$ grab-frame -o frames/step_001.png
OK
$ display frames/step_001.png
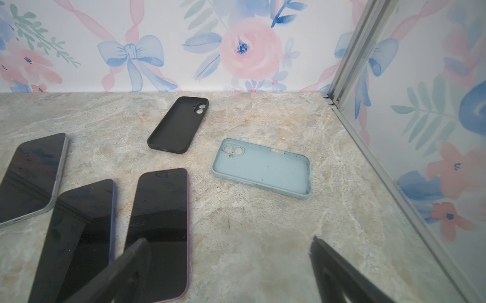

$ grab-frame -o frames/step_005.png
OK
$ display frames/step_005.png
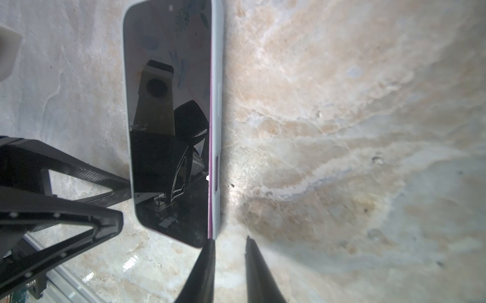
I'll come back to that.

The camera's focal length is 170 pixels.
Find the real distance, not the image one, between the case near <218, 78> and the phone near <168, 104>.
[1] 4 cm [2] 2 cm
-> 1
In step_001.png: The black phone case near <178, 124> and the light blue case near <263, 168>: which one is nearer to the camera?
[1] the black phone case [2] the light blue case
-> 2
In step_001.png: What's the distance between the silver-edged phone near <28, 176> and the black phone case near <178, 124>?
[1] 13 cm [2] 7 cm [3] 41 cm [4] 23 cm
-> 4
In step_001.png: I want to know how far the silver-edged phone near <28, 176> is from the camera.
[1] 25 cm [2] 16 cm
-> 1
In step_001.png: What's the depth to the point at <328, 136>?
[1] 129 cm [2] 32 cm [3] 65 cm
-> 2
